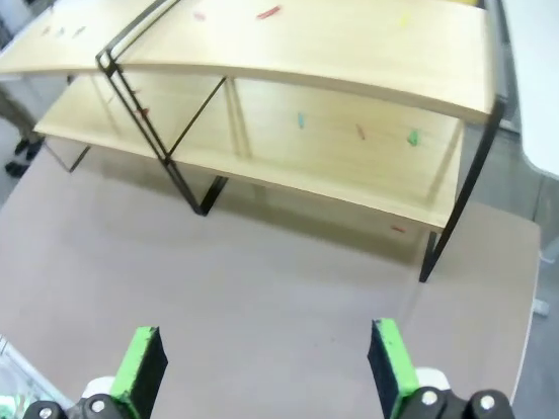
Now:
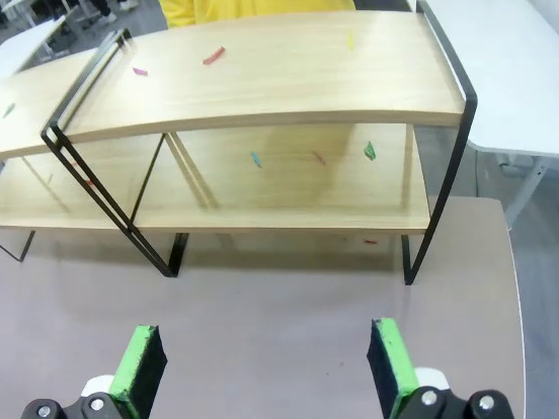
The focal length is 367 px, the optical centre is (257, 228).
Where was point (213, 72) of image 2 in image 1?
[263, 27]
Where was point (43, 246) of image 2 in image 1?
[94, 162]
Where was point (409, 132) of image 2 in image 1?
[458, 128]
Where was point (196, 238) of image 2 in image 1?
[233, 184]
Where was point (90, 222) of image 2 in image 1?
[135, 147]
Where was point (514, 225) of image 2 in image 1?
[558, 258]
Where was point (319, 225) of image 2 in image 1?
[340, 196]
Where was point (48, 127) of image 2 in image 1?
[103, 52]
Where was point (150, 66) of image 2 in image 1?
[209, 12]
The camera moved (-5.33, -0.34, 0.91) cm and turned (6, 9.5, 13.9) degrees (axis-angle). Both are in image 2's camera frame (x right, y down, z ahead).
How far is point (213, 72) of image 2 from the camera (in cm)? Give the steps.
Same point in image 1: (263, 27)
Lens distortion: too large to triangulate
Depth ≈ 34.6 cm
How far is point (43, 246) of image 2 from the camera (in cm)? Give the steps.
Same point in image 1: (94, 162)
Lens distortion: too large to triangulate
Depth ≈ 73.0 cm
